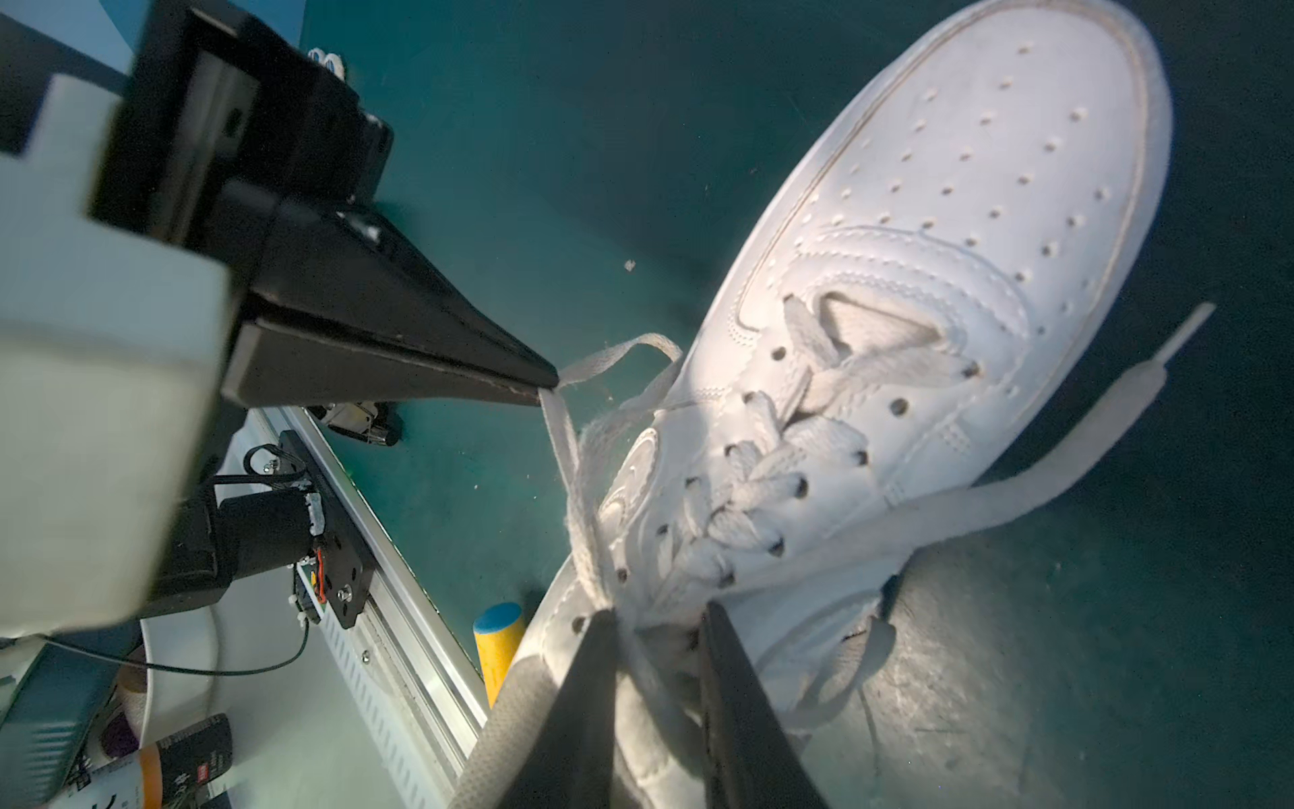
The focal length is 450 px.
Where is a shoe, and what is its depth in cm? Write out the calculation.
Location: (927, 276)
Edges: (472, 755), (1168, 101)
Apparent size = √((1168 − 472)² + (755 − 101)²) = 955 px
Real size ≈ 21.8 cm
Depth = focal length × real size / apparent size = 450 × 21.8 / 955 = 10.3 cm
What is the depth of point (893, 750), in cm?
15.9
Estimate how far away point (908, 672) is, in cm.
15.7
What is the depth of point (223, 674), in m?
0.557
